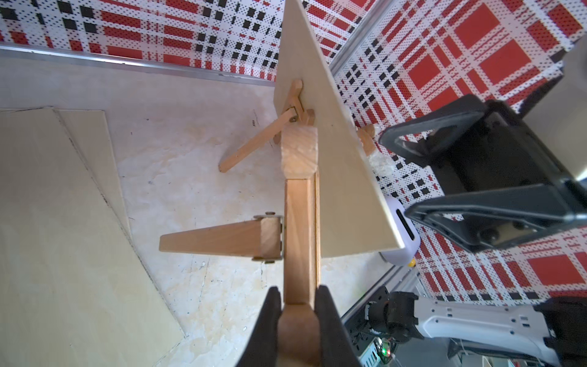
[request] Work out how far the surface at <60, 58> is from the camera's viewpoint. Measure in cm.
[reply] ~42.9 cm.
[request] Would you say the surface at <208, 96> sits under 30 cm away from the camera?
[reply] Nope.
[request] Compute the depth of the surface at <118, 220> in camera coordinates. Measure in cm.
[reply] ~35.8 cm.
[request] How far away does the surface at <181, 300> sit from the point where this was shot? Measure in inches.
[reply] ~14.5 in.
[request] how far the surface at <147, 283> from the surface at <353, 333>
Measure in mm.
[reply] ~470 mm.
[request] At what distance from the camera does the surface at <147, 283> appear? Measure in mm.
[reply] ~347 mm.
